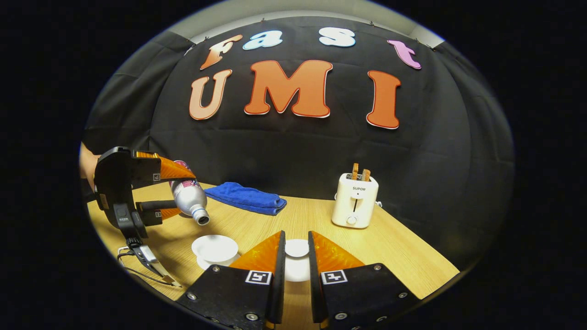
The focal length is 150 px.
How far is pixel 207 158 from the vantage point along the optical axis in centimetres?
62.8

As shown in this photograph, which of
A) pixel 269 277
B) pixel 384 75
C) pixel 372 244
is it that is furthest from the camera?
pixel 384 75

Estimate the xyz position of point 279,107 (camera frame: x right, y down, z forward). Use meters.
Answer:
(-0.060, -0.268, 0.513)

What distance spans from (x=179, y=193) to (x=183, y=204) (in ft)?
0.072

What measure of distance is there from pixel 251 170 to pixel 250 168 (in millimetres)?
12

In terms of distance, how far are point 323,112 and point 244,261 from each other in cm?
53.7

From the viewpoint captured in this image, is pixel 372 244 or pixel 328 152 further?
pixel 328 152

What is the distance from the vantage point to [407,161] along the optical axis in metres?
0.455

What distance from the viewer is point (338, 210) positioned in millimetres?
390

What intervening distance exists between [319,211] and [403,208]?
40.6 centimetres

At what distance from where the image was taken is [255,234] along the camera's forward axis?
0.335 metres

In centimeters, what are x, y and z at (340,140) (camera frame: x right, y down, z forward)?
(16.8, -12.0, 51.6)

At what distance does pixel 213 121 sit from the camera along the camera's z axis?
56.9cm

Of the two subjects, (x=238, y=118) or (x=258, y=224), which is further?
(x=238, y=118)

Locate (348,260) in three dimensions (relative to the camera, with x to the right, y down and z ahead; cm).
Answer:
(4.1, 7.9, 8.4)

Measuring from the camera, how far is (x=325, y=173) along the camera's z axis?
0.572 m

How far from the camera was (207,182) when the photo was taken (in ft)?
2.205

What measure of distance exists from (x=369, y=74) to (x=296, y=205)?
2.246ft

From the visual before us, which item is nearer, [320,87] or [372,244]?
[372,244]

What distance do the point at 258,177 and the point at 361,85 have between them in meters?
0.611

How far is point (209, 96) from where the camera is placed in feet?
1.771

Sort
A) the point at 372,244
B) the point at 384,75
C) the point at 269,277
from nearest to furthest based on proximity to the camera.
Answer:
1. the point at 269,277
2. the point at 372,244
3. the point at 384,75

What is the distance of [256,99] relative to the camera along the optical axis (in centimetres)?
51.6
